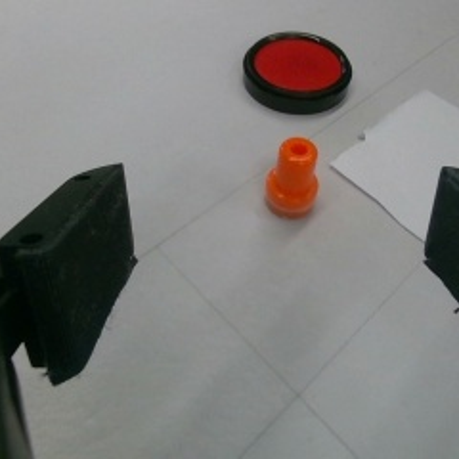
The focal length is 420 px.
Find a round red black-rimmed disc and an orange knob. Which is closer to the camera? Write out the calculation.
Round red black-rimmed disc: at (295, 64), depth ≈ 25.9 cm
Orange knob: at (293, 186), depth ≈ 19.2 cm
Depths: 19.2 < 25.9
Closer: orange knob
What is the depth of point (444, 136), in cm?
24.5
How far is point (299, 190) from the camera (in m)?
0.19
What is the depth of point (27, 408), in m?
0.15
